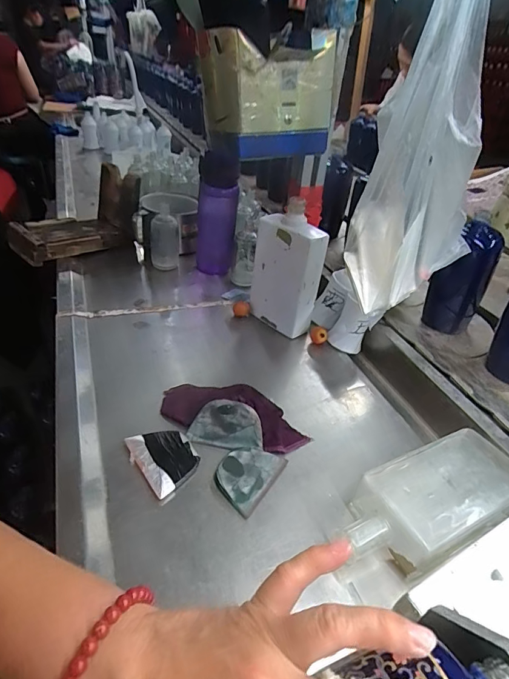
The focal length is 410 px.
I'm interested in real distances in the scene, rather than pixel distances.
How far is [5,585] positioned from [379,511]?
30.1 centimetres

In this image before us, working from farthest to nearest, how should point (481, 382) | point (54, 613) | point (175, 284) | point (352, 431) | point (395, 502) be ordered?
point (175, 284)
point (481, 382)
point (352, 431)
point (395, 502)
point (54, 613)

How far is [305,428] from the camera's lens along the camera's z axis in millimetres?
516

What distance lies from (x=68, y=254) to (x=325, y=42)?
563 mm

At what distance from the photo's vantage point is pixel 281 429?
0.498 meters

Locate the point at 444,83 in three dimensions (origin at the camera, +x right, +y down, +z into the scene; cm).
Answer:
(17.1, -23.0, 37.1)

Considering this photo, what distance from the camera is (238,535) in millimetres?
392

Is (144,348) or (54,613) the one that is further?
(144,348)

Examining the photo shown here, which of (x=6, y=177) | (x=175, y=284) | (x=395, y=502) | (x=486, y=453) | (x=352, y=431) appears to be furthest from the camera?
(x=6, y=177)

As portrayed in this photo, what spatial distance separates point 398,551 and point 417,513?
3.8 centimetres

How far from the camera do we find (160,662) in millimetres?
188

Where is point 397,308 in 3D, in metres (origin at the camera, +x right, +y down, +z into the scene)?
(0.259, -0.056, 0.750)

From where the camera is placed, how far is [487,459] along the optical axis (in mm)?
446

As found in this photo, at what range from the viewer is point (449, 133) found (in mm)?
408

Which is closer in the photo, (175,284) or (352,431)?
(352,431)

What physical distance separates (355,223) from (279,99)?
0.199 meters

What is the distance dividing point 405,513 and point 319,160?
490 mm

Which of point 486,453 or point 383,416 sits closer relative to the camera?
point 486,453

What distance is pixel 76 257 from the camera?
2.655 feet

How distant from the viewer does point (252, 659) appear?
0.592 ft

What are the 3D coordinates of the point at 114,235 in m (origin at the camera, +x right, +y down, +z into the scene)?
(-0.297, -0.221, 0.879)

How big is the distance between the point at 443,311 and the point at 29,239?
73.8cm

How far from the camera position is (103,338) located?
64.8 cm
